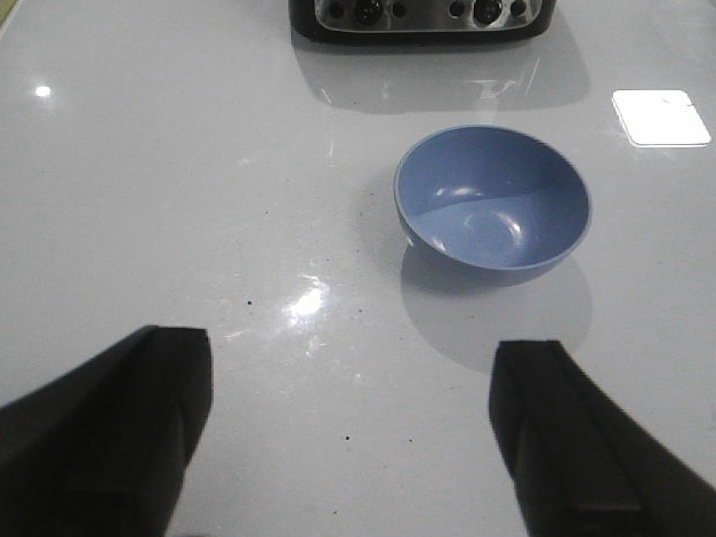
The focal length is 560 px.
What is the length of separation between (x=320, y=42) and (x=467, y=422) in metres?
0.417

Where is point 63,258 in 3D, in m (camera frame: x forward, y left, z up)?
(0.418, 0.217, 0.007)

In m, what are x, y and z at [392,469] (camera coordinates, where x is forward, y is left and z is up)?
(0.333, -0.020, -0.116)

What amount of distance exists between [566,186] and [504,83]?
0.186 m

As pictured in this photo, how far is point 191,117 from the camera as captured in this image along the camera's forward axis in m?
0.511

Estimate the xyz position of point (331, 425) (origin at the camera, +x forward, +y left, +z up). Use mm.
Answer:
(347, 16, -95)

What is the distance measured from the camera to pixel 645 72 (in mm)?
554

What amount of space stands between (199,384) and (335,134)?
1.381 feet

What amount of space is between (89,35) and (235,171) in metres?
0.267

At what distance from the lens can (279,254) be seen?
0.421 metres

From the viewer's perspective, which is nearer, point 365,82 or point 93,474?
point 93,474

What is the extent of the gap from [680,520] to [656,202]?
1.456 ft

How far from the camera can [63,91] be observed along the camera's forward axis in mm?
530

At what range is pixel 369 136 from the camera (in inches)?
19.62

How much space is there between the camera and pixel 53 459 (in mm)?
73

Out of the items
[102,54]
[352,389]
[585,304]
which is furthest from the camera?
[102,54]

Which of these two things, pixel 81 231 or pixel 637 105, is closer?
pixel 81 231

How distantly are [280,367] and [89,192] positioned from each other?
0.743 ft

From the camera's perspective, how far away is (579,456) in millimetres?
79

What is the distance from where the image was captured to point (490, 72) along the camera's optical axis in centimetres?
55.4

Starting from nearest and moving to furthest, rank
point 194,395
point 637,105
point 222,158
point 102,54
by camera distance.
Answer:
point 194,395 < point 222,158 < point 637,105 < point 102,54

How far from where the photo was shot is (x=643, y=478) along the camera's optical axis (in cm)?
7.5

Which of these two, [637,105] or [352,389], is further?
[637,105]
